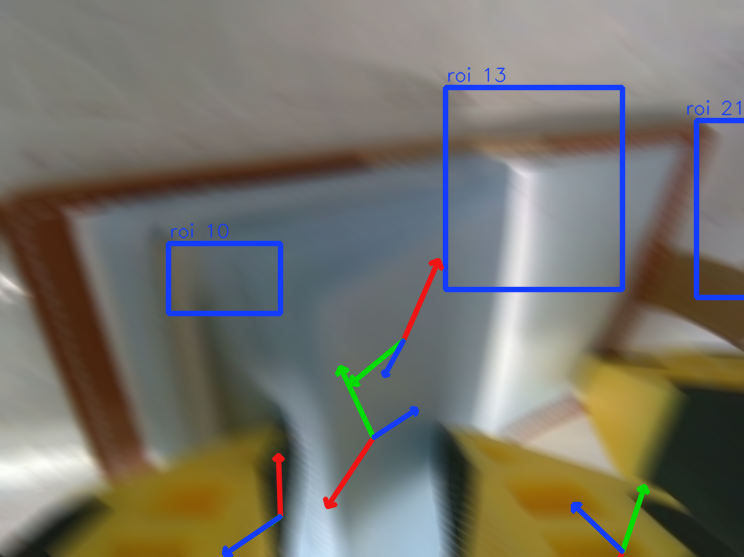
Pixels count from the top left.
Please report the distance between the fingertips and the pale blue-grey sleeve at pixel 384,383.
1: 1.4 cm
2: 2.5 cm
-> 1
